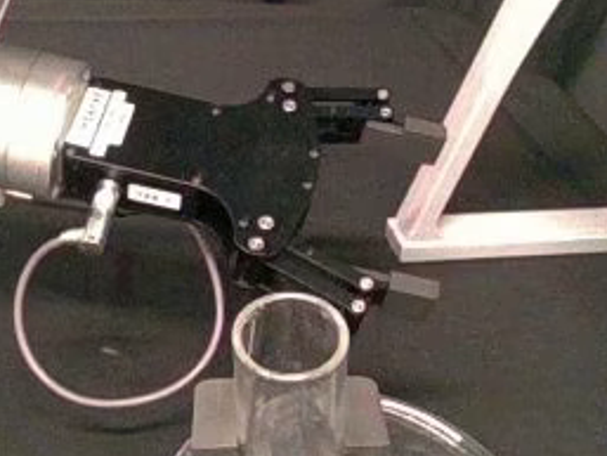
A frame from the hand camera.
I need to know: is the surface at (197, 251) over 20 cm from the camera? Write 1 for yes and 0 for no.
1

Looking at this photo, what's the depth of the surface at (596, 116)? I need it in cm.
94 cm

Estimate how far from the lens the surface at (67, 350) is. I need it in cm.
43 cm

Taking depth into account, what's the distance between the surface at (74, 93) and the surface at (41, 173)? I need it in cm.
3 cm

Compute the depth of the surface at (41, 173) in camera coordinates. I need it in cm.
35 cm

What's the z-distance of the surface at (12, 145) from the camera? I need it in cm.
34 cm

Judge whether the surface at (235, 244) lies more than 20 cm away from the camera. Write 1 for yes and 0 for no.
1

